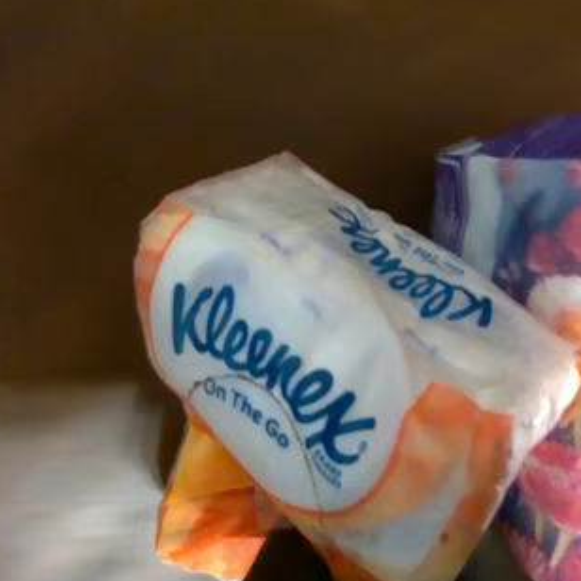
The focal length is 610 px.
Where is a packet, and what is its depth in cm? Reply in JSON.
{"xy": [376, 383], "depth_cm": 6.9}
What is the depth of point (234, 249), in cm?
7.5
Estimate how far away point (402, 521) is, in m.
0.067
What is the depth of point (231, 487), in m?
0.091
